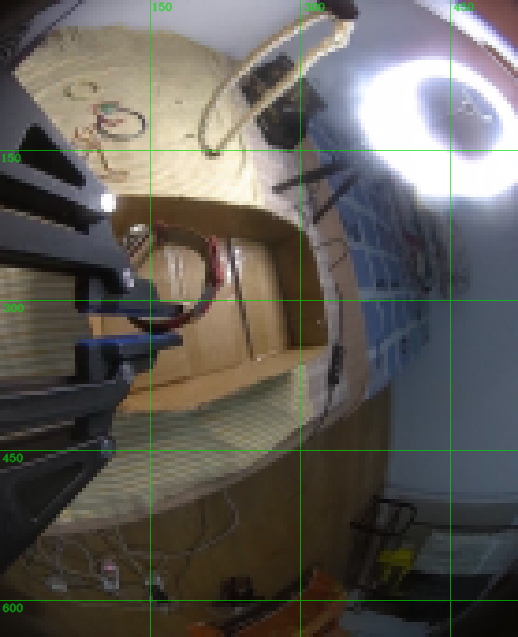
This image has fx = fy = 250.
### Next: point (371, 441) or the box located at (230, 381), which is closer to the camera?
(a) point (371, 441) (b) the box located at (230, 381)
(b) the box located at (230, 381)

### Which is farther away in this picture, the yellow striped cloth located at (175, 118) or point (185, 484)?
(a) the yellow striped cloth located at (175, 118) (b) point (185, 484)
(a) the yellow striped cloth located at (175, 118)

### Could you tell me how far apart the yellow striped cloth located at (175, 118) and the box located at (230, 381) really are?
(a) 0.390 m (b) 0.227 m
(a) 0.390 m

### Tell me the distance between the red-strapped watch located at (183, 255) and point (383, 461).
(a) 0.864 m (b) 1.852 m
(b) 1.852 m

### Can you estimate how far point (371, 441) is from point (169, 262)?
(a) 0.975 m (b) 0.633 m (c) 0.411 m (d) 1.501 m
(d) 1.501 m

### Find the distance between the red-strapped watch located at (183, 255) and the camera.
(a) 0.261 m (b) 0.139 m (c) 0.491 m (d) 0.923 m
(a) 0.261 m

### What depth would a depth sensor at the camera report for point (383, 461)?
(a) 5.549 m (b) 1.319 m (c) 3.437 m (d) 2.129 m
(b) 1.319 m

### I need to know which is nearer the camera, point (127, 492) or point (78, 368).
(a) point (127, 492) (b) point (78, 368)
(b) point (78, 368)

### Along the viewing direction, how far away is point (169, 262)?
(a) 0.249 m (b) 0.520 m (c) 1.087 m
(a) 0.249 m

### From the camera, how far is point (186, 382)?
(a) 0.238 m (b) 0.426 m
(a) 0.238 m

